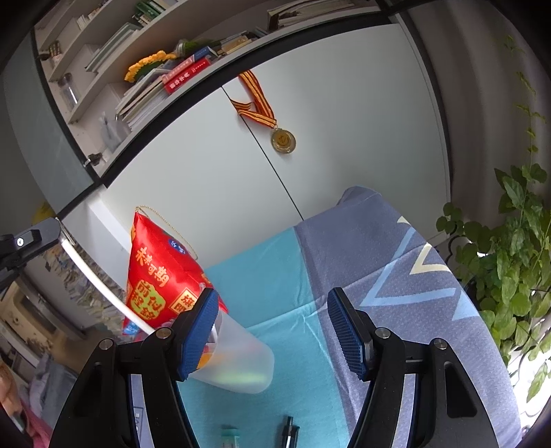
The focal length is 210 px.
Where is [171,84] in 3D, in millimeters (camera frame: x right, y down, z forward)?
(-260, -385, 393)

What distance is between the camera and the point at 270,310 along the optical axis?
267mm

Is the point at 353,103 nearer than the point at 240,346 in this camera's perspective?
No

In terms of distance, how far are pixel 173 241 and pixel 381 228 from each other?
325 mm

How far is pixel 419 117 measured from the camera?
425mm

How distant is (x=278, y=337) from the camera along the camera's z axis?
0.230 meters

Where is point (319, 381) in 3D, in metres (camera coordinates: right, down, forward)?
(0.045, 0.142, 0.168)

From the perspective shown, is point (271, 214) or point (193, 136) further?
point (271, 214)

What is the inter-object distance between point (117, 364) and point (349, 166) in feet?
1.932

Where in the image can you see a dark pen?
(289,431)

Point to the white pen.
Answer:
(100, 283)

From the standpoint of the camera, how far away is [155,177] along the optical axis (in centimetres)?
52.2

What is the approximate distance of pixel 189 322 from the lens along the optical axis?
79 millimetres

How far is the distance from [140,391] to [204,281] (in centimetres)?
24.9

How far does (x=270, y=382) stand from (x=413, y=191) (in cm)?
65.5

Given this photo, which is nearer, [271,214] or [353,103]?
[353,103]

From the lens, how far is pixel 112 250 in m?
0.594

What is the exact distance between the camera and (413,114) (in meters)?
0.423

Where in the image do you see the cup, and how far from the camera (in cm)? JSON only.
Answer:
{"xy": [238, 362], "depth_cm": 16.6}

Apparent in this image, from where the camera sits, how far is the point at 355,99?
1.367 feet
